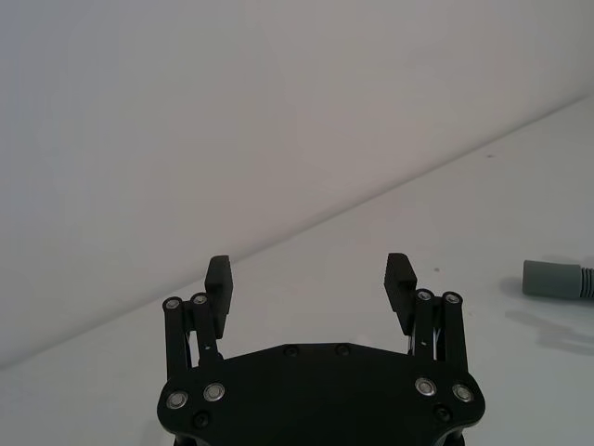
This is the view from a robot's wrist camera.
Estimate the camera's range to pixel (456, 419). -> It's about 9cm away.
Tell me the depth offset from pixel (525, 302) to pixel (586, 186). -> Looks like 15cm.
Is pixel (228, 233) farther from the camera than pixel (501, 372)? -> yep
Along the viewing direction, how far away is pixel (150, 257)? -> Approximately 37cm.
From this vantage point, how far off is pixel (373, 73)? -> Its depth is about 43cm.
